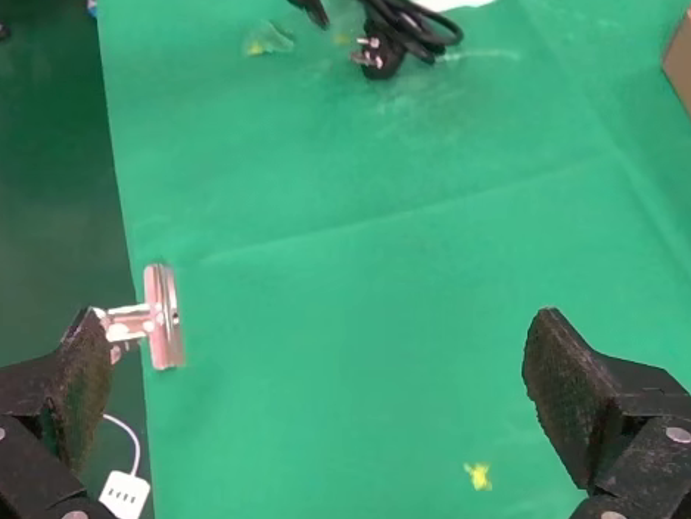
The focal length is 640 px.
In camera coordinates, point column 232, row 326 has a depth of 397 millimetres.
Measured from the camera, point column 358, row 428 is 362 millimetres away.
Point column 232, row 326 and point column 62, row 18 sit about 1729 millimetres from each other.
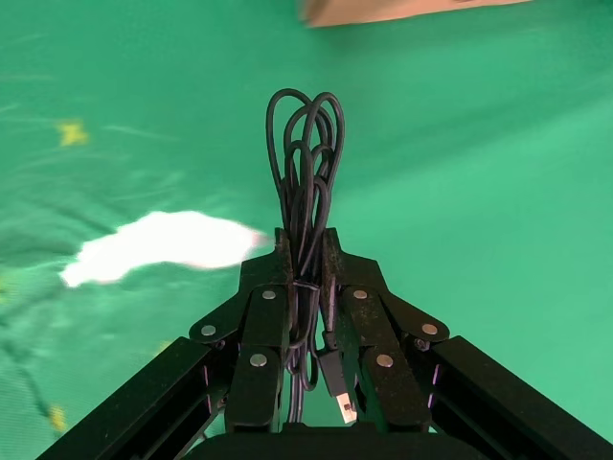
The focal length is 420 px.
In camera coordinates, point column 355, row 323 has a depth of 101 millimetres.
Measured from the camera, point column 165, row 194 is 214 millimetres away.
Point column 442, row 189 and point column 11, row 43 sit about 243 millimetres from each other.
